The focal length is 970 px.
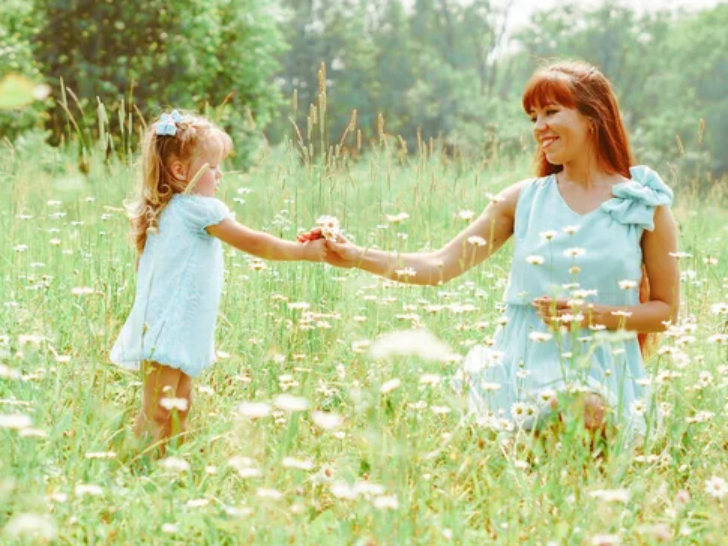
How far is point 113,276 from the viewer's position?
3.80 m

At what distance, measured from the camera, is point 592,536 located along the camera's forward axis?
1.98 metres

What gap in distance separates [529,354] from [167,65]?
9959 mm

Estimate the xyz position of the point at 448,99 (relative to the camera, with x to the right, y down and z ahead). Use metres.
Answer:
(3.30, -6.81, 38.19)

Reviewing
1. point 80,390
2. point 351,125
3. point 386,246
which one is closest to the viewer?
point 80,390

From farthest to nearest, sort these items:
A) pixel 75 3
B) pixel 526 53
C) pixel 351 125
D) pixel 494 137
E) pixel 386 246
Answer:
pixel 526 53 > pixel 75 3 > pixel 494 137 > pixel 386 246 > pixel 351 125

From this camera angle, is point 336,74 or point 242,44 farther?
point 336,74

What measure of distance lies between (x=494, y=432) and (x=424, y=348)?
0.75 meters

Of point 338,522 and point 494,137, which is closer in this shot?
point 338,522

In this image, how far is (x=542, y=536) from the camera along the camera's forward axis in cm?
208

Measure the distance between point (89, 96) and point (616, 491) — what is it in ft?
35.7

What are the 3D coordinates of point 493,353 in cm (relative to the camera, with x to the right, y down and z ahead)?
(37, 23, 277)

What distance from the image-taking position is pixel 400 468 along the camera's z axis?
208 centimetres

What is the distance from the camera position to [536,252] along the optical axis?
3.12 metres

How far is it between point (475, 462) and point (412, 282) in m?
0.99

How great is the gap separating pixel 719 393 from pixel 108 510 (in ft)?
6.15

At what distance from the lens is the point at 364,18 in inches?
1623

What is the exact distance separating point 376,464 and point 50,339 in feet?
4.89

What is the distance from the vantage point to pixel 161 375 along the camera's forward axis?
2919mm

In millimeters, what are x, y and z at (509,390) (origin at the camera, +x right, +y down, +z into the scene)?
(458, 371, 3062)

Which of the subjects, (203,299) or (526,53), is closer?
(203,299)

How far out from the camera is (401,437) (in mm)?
2235

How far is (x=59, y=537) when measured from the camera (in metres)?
2.11
